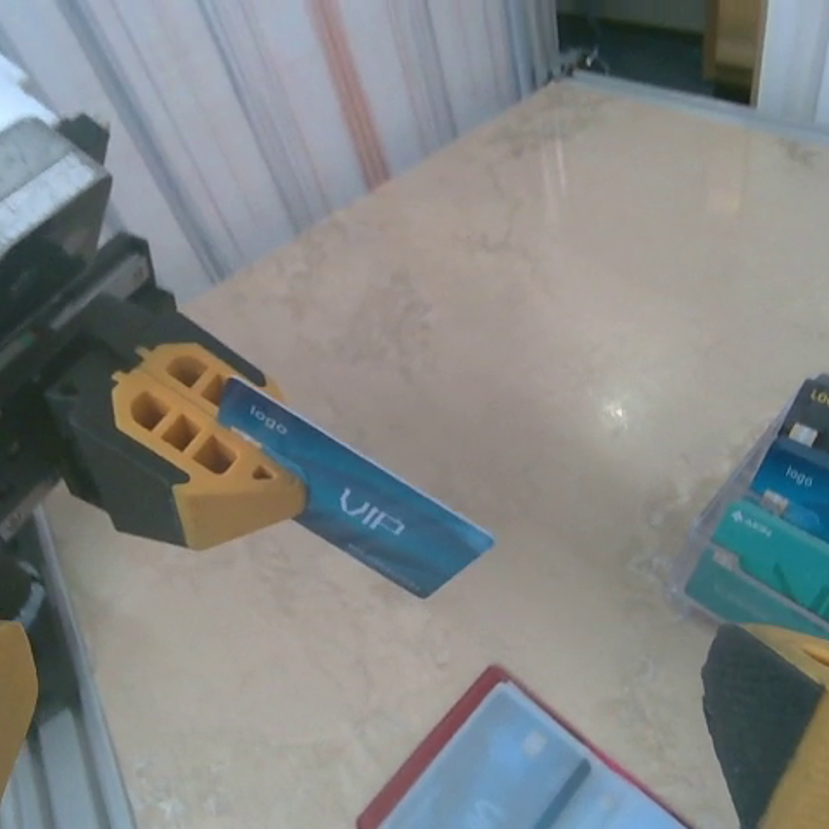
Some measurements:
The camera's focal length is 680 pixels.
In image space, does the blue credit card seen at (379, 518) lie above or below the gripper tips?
The blue credit card seen at (379, 518) appears above the gripper tips in the picture.

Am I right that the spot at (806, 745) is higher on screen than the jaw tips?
No.

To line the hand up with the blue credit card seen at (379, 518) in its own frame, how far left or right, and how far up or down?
You'd move 0.002 meters right and 0.047 meters down.

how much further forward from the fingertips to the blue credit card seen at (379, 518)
0.097 meters.

